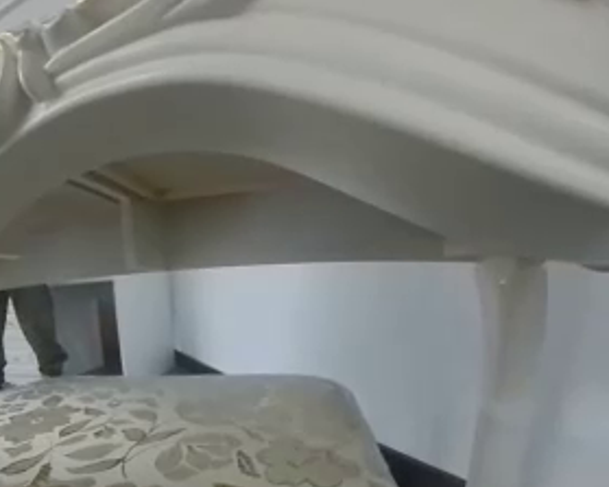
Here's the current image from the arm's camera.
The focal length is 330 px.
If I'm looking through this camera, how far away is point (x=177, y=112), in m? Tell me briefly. The distance between the lens and point (x=177, y=112) is 0.078 meters.
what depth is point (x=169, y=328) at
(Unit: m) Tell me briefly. Point (x=169, y=328) sits 1.913 meters from the camera.
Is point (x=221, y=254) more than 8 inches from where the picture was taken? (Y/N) Y.
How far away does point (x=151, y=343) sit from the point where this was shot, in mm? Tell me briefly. Looking through the camera, point (x=151, y=343) is about 1713 millimeters away.
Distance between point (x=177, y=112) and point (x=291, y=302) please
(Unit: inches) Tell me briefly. Measured in 3D, the distance from point (x=177, y=112) to point (x=291, y=302) is 41.6 inches.
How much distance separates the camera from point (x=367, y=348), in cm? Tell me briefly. The distance between the lens and point (x=367, y=348) is 85.7 centimeters.
